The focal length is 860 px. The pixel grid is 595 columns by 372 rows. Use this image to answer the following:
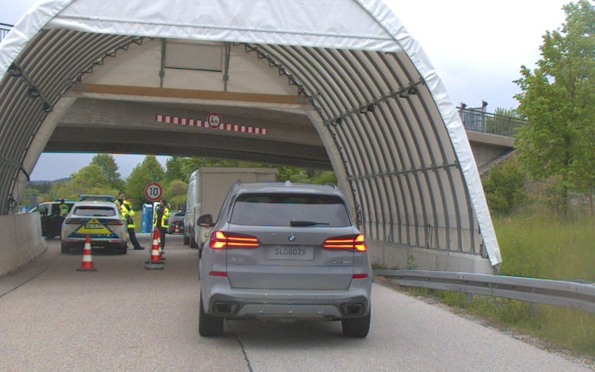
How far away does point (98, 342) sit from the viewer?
9.34m

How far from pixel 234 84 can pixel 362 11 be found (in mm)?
10125

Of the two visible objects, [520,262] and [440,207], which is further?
[440,207]

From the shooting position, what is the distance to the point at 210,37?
630 inches

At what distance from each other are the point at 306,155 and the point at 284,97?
23.0 meters

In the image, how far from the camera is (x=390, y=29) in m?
16.6

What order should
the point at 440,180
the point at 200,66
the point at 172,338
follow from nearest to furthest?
the point at 172,338 → the point at 440,180 → the point at 200,66

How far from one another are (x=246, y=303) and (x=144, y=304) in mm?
4305

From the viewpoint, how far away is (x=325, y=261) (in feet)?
30.0

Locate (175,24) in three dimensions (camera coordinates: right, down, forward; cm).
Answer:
(-224, -282, 1590)

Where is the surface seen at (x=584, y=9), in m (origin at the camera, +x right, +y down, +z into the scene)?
(11.42, -6.69, 33.91)

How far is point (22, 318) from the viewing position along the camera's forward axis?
1129 centimetres

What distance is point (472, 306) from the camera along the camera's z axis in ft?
42.9

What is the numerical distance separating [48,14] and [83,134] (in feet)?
86.1

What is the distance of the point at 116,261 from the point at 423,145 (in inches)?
337

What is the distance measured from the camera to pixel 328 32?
649 inches

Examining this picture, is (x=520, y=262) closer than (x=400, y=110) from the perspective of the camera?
Yes

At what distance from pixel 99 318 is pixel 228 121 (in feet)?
94.1

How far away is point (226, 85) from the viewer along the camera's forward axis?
85.7 ft

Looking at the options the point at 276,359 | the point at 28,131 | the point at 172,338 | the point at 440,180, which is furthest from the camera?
the point at 28,131

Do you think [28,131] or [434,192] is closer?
[434,192]

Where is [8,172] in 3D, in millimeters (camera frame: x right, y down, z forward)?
(-7533, -336, 22655)

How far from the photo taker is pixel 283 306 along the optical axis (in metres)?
9.03
